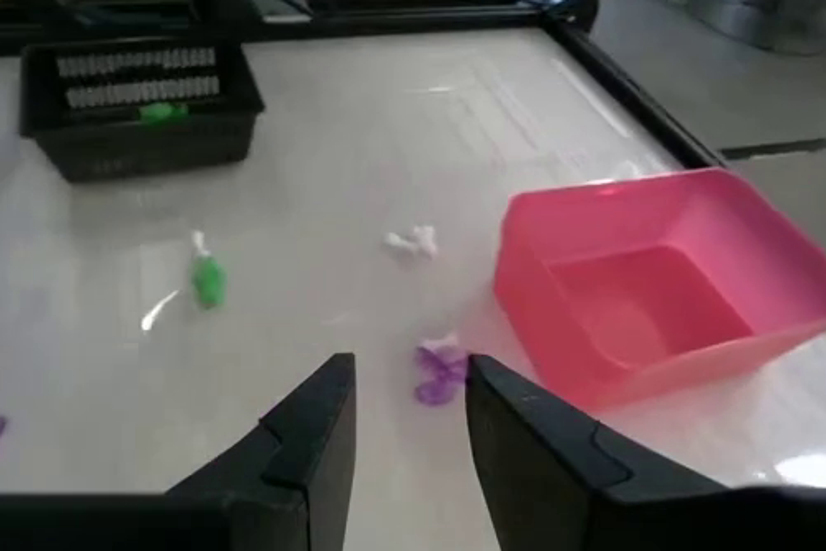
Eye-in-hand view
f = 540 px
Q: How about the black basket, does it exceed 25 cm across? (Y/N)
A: N
